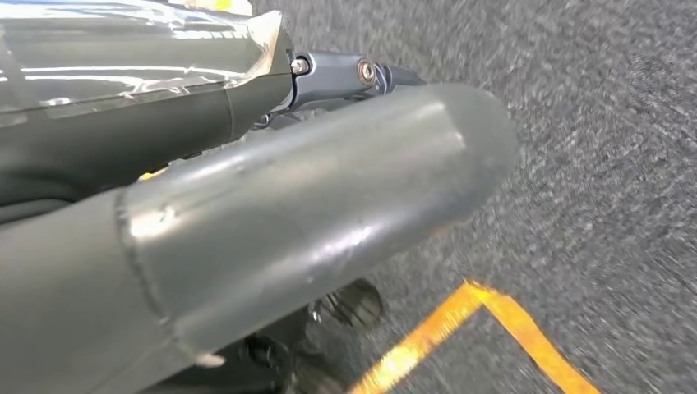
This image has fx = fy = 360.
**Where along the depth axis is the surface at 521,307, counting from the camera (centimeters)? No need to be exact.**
Close to 67 centimeters.

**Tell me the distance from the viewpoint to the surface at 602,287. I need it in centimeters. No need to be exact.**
It's 62 centimeters away.

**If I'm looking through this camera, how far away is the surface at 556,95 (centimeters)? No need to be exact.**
Estimated at 66 centimeters.

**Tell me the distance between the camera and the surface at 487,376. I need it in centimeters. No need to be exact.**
Depth: 69 centimeters.

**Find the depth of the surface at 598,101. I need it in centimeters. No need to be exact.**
Close to 63 centimeters.

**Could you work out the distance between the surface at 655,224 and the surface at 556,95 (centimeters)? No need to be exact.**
Estimated: 28 centimeters.

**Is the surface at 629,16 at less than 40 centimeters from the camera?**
nope

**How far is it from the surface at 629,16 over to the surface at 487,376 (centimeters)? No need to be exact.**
Straight line: 71 centimeters.

